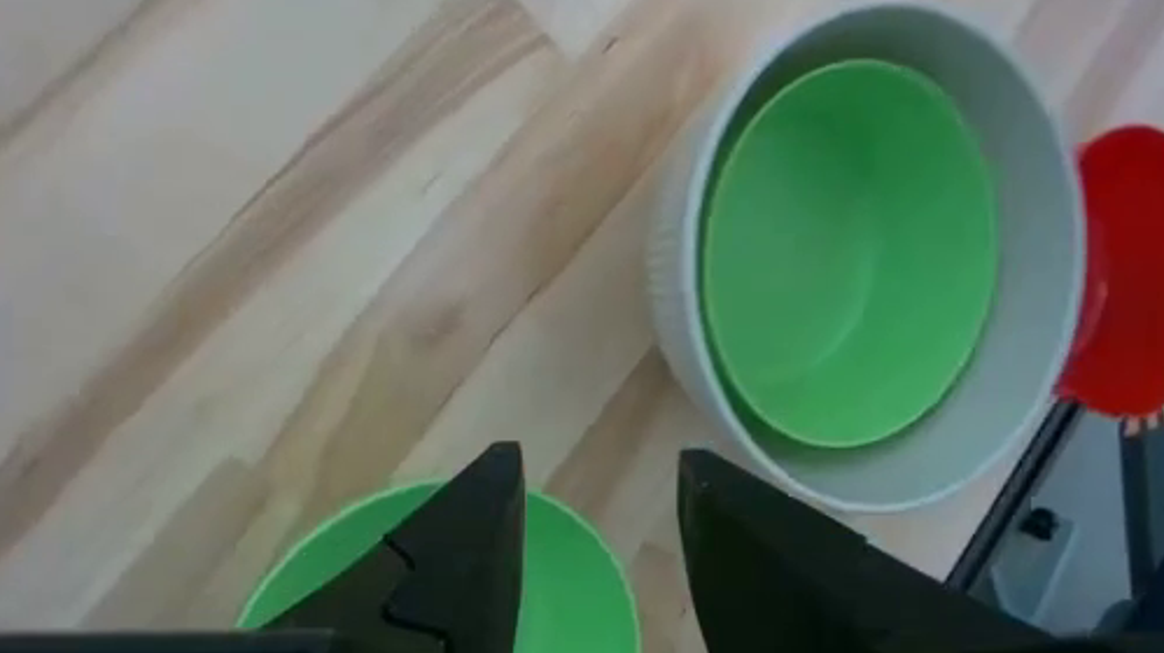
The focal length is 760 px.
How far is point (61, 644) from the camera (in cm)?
3.6
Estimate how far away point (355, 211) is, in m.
0.225
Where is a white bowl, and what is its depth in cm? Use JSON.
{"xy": [892, 476], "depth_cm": 23.3}
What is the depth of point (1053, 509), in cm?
159.4
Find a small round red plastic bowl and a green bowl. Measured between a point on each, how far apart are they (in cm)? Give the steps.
Small round red plastic bowl: at (1158, 246), depth ≈ 33.5 cm
Green bowl: at (850, 229), depth ≈ 28.2 cm
Gap across the image ≈ 16.2 cm
Depth gap = 33.5 - 28.2 = 5.3 cm
Distance = sqrt(gap across the image^2 + depth gap^2) = sqrt(16.2^2 + 5.3^2) = 17.0 cm
